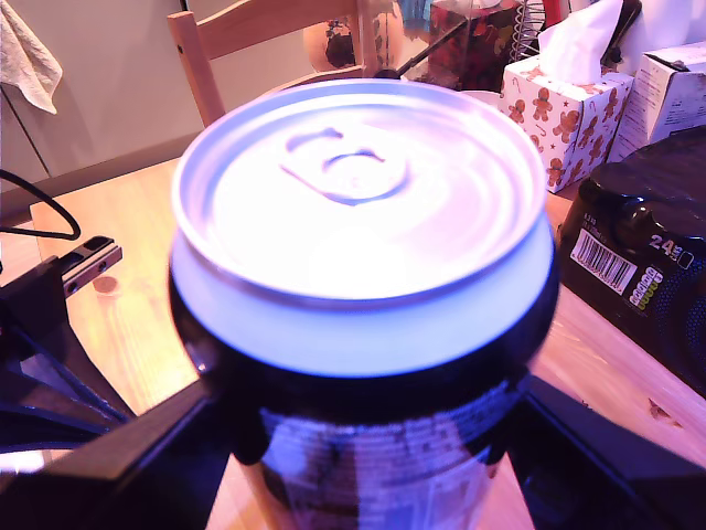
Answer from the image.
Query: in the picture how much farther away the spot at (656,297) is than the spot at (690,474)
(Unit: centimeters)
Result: Estimated 34.6 centimeters.
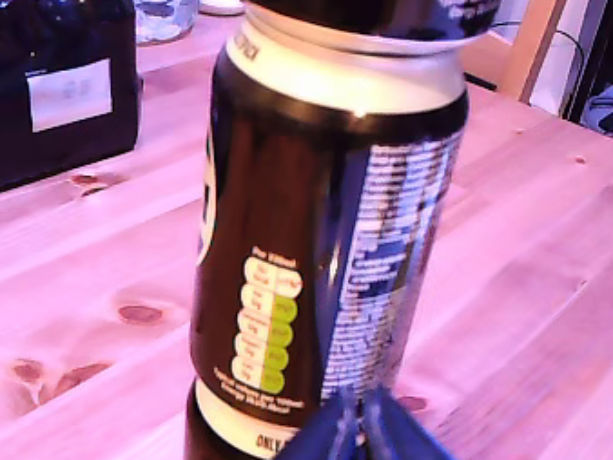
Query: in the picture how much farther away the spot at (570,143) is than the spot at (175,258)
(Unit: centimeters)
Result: Estimated 22.2 centimeters.
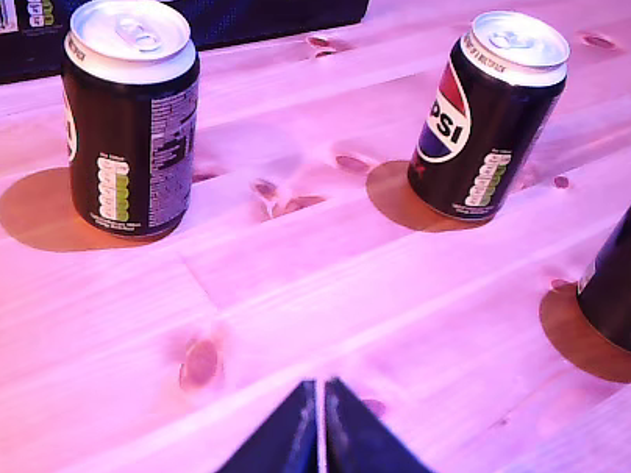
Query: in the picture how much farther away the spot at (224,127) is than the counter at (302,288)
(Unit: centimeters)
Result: Estimated 8.6 centimeters.
